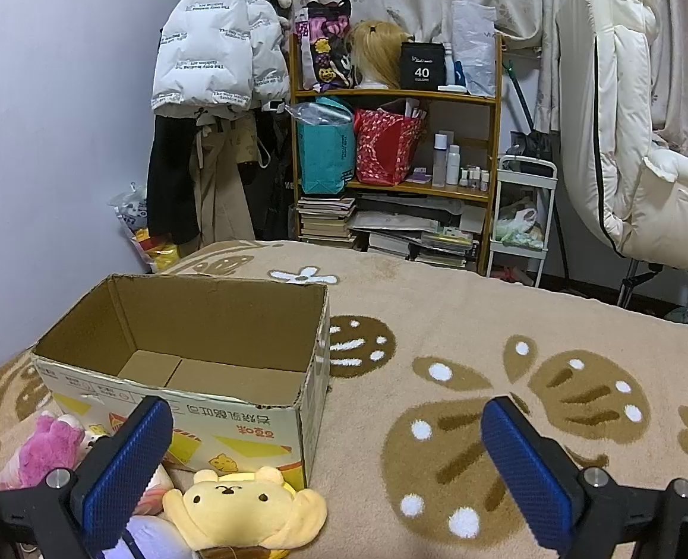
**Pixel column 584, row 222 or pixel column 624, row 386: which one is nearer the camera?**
Pretty sure it's pixel column 624, row 386.

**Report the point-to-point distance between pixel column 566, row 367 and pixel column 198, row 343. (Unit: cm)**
43.0 centimeters

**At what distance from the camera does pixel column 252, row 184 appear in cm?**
It's 128.8 centimeters away.

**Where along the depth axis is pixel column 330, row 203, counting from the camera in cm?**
That's 125.3 centimeters.

